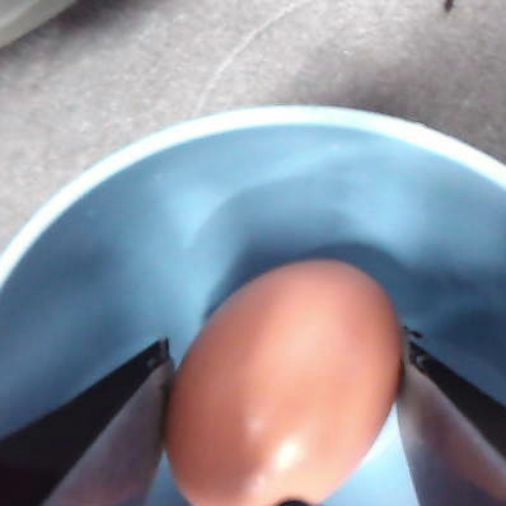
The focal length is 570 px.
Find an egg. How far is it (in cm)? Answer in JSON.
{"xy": [284, 389], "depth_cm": 10.5}
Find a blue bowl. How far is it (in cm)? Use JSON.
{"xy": [219, 198], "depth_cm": 11.5}
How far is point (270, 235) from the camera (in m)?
0.13
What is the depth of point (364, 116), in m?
0.09
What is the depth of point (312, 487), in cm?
10.5
